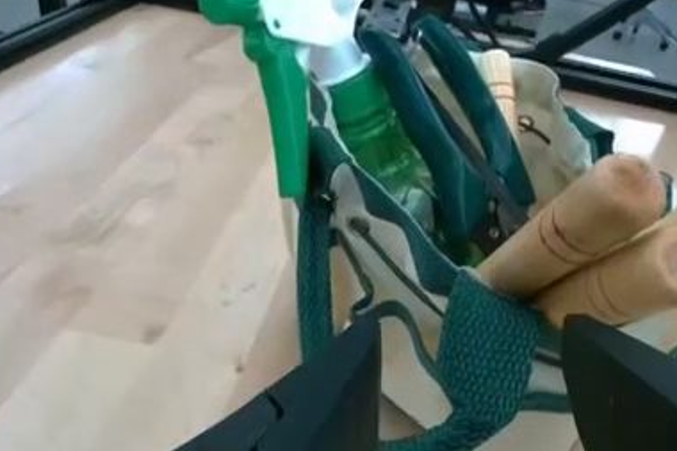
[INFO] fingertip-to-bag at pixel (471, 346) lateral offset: right by 0.5 centimetres
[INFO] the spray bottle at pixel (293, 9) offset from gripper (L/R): left by 5.4 centimetres
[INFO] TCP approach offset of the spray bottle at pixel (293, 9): 12.5 centimetres
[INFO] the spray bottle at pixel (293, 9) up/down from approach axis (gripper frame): up by 6.1 centimetres
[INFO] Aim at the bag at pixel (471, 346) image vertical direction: down
